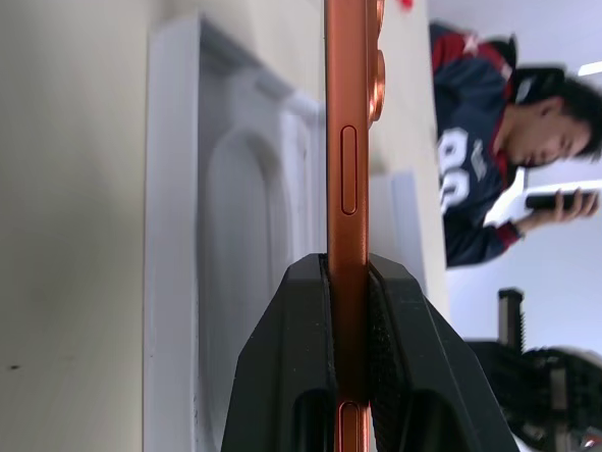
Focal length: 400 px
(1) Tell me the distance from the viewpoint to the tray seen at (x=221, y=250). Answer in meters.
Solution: Around 0.160 meters.
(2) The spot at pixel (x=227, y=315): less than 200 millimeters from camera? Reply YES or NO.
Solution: YES
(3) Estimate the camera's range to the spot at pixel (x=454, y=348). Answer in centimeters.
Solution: I'd estimate 6.5 centimeters.
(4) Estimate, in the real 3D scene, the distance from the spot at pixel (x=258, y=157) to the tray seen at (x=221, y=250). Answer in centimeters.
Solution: 5.3 centimeters or so.
